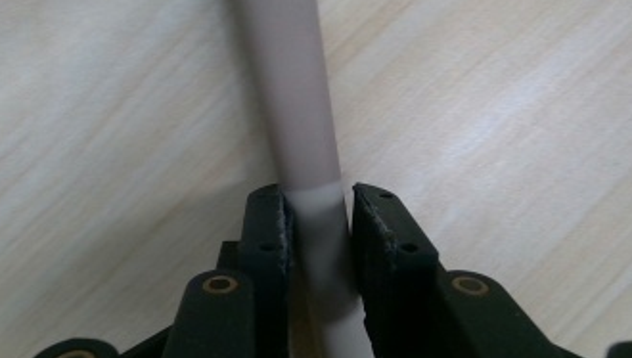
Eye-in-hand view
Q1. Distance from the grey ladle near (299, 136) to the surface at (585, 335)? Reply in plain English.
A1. The distance separating the surface at (585, 335) and the grey ladle near (299, 136) is roughly 11.6 centimeters.

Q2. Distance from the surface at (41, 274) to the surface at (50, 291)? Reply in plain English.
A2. The distance separating the surface at (50, 291) and the surface at (41, 274) is roughly 0.5 centimeters.

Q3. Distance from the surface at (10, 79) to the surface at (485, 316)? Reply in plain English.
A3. The distance separating the surface at (485, 316) and the surface at (10, 79) is roughly 11.4 centimeters.

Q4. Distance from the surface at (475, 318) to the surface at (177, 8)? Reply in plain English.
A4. The distance separating the surface at (177, 8) and the surface at (475, 318) is roughly 9.6 centimeters.

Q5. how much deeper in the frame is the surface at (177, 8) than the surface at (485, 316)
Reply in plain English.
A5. Depth-wise, the surface at (177, 8) exceeds the surface at (485, 316) by 4.0 centimeters.

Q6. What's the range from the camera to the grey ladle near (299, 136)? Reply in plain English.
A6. The camera is separated from the grey ladle near (299, 136) by 8.6 centimeters.

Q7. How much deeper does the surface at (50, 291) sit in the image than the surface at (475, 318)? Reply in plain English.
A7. The difference in camera distance, the surface at (50, 291) minus the surface at (475, 318), is 3.7 centimeters.

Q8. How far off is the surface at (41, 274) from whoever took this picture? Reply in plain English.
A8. The surface at (41, 274) is at a depth of 10.0 centimeters.

